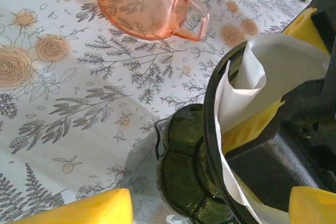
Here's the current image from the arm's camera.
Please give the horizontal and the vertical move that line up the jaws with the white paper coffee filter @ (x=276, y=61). 0.036 m to the right; 0.023 m up
